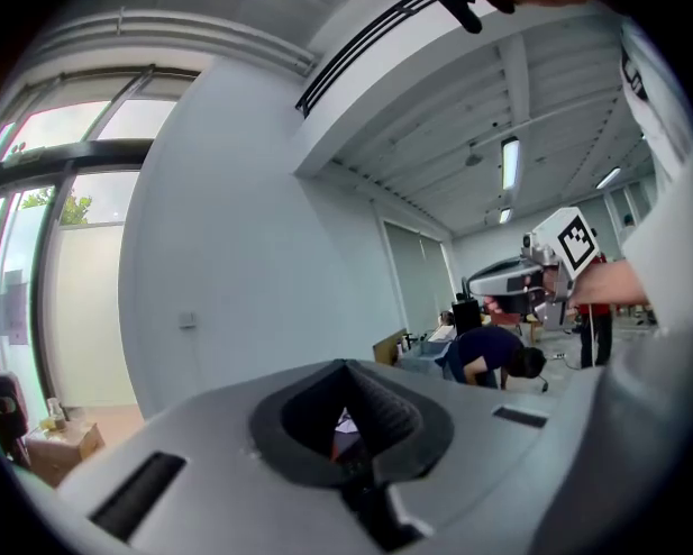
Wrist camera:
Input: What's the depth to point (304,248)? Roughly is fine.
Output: Roughly 1.2m
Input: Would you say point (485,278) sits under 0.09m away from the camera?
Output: Nope
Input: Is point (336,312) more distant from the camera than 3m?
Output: Nope
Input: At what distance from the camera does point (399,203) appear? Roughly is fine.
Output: Roughly 2.4m
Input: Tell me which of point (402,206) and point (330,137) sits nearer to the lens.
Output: Point (330,137)
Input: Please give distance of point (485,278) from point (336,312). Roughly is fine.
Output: Roughly 1.2m
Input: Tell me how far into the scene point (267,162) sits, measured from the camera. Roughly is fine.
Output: Roughly 1.1m
